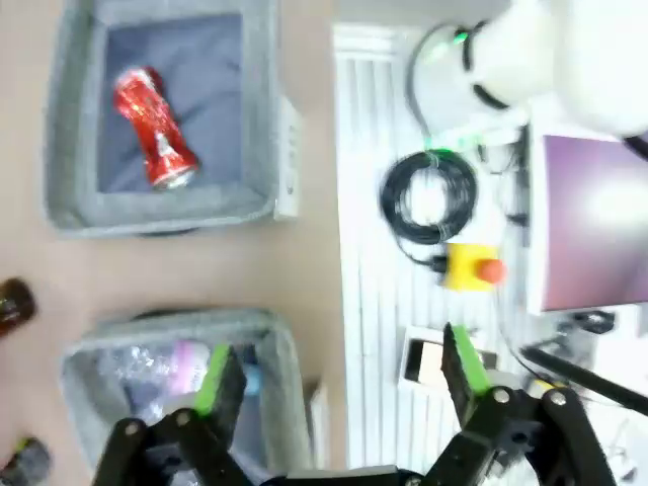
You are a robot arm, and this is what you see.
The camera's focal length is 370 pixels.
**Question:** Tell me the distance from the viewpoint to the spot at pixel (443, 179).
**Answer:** 22.1 in

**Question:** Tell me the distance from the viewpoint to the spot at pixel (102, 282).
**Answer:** 14.0 in

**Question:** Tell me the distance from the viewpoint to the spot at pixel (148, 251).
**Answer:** 14.4 in

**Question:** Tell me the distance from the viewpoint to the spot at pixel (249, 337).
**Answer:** 14.6 in

